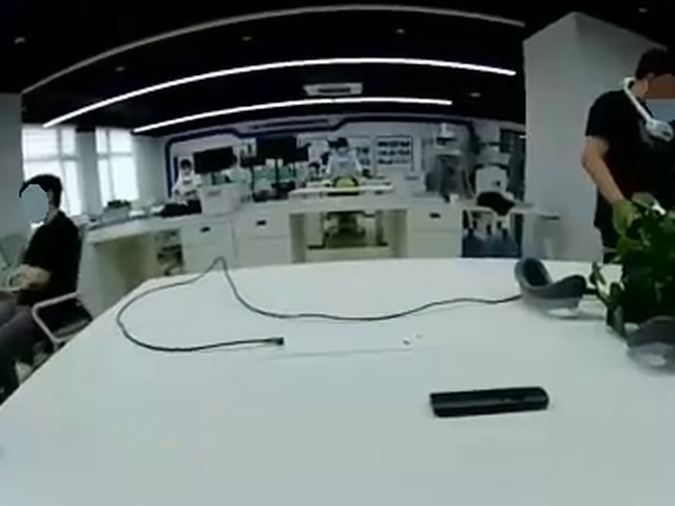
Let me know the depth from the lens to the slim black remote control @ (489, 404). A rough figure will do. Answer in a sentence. The slim black remote control @ (489, 404) sits about 432 millimetres away.
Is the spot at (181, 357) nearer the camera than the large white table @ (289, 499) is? no
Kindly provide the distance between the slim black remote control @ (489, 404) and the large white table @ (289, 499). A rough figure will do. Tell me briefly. Estimated: 258 millimetres.
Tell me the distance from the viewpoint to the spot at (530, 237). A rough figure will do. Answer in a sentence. It's 3031 millimetres away.
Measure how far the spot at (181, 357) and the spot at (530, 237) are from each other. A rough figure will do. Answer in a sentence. It's about 3021 millimetres.
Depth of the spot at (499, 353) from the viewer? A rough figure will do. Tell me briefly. 572 millimetres or so.
